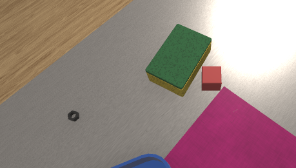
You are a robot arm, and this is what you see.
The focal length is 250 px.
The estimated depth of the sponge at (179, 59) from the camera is 43.1 centimeters.
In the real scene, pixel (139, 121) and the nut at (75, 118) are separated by 10.9 centimeters, point to point.
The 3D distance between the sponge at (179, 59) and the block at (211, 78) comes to 6.5 centimeters.
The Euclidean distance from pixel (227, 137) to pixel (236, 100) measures 6.9 centimeters.
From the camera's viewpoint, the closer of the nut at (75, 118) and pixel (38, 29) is the nut at (75, 118).
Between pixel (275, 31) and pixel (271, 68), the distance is 8.7 centimeters.
